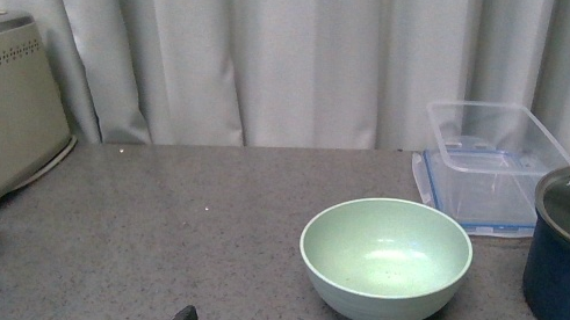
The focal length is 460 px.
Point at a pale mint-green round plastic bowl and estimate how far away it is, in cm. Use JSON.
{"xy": [385, 260], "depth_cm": 43.3}
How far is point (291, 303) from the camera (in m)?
0.402
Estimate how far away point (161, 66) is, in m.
0.647
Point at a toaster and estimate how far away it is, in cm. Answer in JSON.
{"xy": [20, 130], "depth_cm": 57.7}
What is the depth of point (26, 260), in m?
0.458
